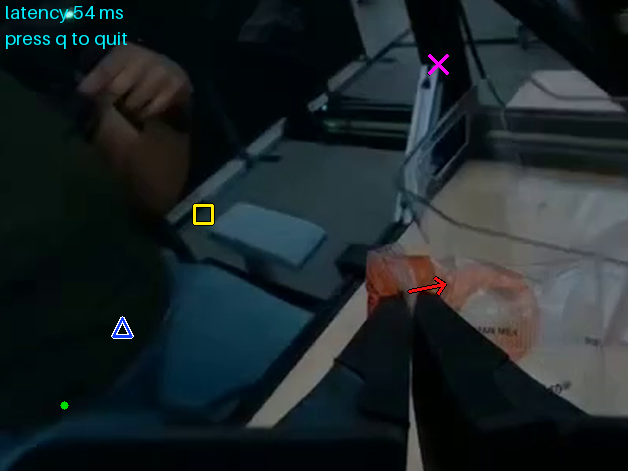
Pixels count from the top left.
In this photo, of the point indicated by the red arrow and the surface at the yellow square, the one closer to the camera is the point indicated by the red arrow.
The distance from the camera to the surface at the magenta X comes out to 0.48 m.
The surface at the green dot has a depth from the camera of 0.70 m.
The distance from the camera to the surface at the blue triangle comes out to 0.71 m.
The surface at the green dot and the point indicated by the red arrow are 0.71 m apart.
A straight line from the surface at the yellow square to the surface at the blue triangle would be 1.78 m long.
